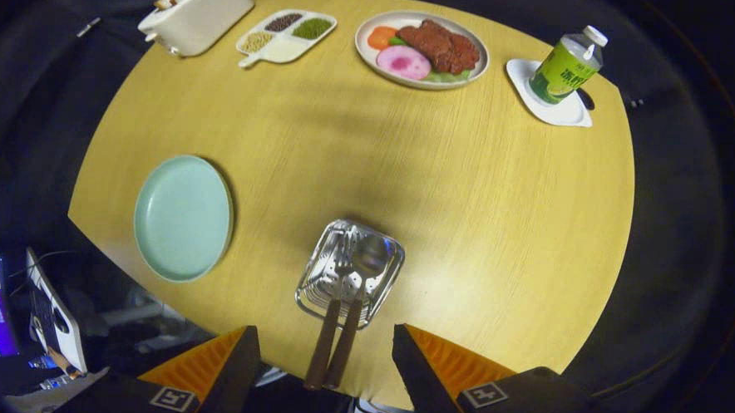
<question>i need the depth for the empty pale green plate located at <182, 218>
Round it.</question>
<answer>The empty pale green plate located at <182, 218> sits about 35cm away.</answer>
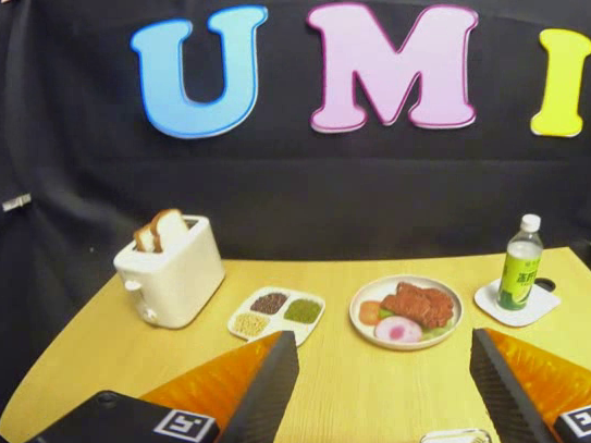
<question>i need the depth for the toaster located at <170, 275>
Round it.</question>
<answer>The toaster located at <170, 275> sits about 63cm away.</answer>
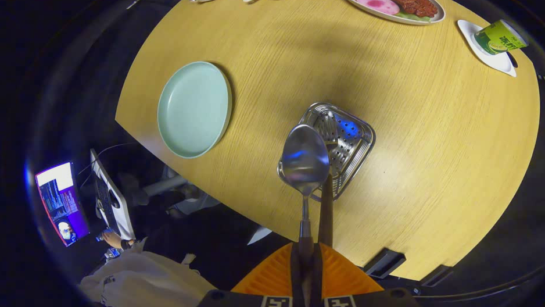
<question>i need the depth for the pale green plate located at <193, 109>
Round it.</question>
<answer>The pale green plate located at <193, 109> sits about 36cm away.</answer>
